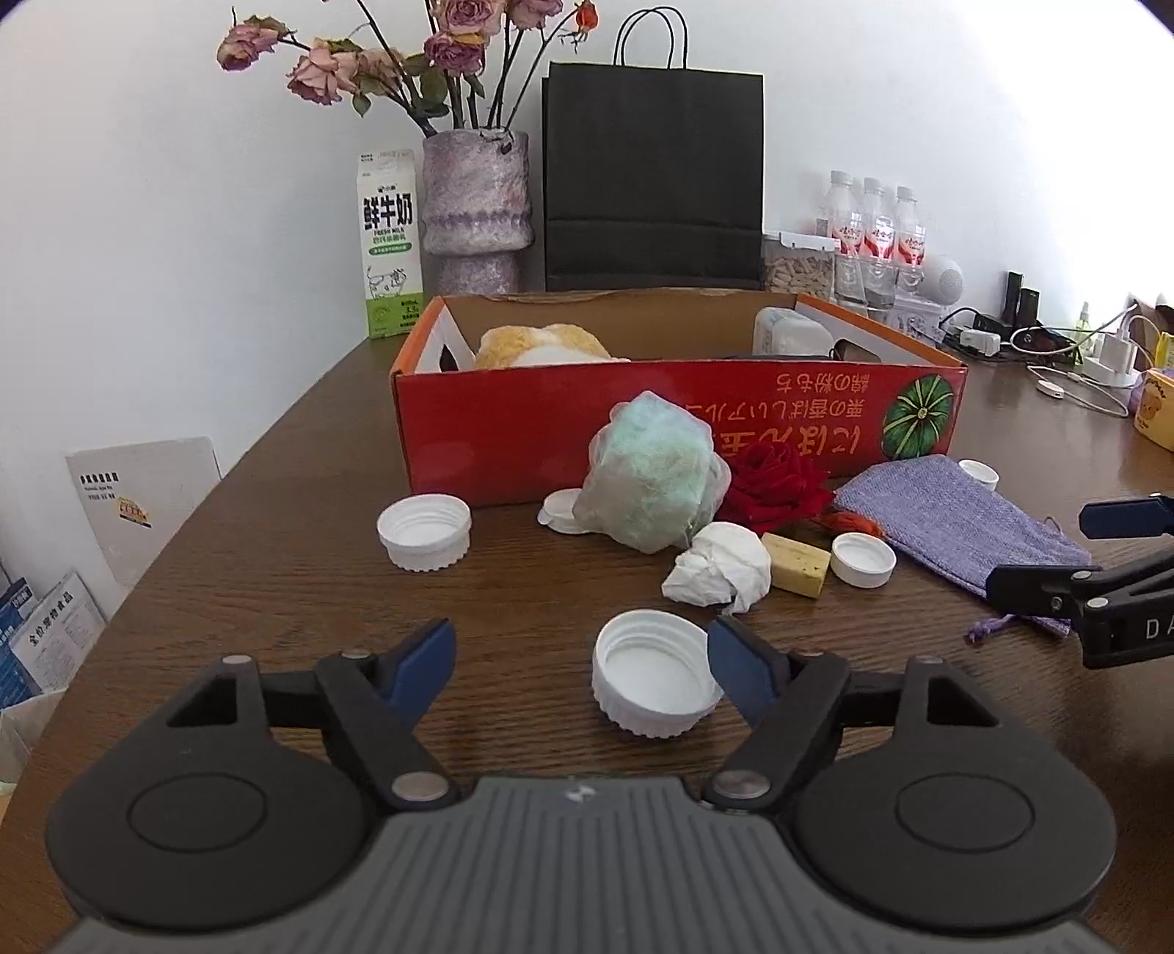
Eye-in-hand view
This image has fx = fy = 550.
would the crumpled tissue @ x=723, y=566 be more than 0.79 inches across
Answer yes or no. Yes.
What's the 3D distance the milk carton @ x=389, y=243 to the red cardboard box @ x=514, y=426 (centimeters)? The Euclidean distance from the milk carton @ x=389, y=243 to the red cardboard box @ x=514, y=426 measures 46.1 centimeters.
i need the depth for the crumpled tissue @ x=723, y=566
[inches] The crumpled tissue @ x=723, y=566 appears at a camera distance of 7.6 inches.
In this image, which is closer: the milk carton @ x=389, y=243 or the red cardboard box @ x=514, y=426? Of the milk carton @ x=389, y=243 and the red cardboard box @ x=514, y=426, the lower depth value goes to the red cardboard box.
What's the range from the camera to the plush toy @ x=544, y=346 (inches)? The distance between the lens and the plush toy @ x=544, y=346 is 13.0 inches.
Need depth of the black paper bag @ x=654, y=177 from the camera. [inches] Relative to the camera, the black paper bag @ x=654, y=177 sits at a depth of 21.6 inches.
